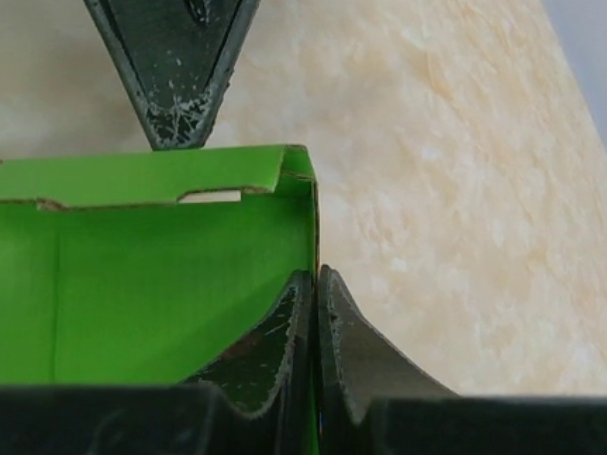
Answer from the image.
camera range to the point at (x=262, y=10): 28.3 cm
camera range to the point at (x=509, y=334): 35.9 cm
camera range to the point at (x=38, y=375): 16.5 cm
